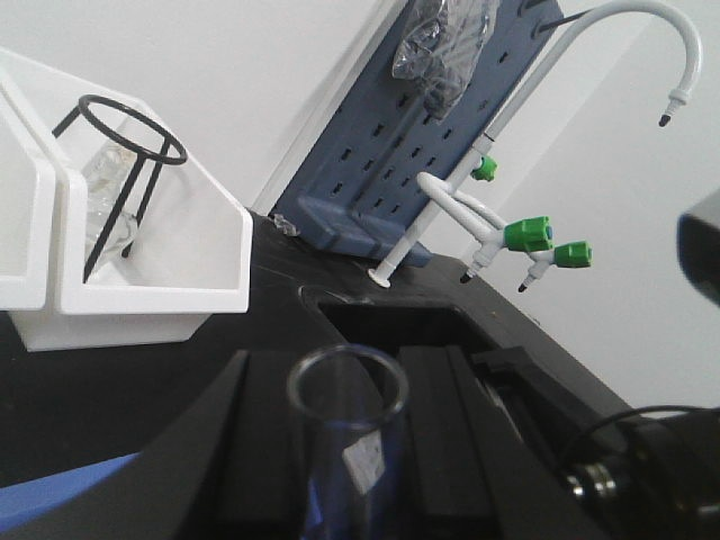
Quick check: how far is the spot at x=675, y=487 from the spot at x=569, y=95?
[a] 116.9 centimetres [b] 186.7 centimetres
a
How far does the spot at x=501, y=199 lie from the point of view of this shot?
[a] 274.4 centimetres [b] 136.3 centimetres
b
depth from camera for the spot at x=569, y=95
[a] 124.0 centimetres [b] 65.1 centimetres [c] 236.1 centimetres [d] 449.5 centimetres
a
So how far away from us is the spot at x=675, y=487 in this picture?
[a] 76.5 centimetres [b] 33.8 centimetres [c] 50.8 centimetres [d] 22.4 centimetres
d
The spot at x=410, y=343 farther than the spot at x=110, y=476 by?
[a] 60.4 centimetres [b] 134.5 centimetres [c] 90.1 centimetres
c
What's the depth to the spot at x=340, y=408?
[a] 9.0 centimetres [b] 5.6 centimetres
a
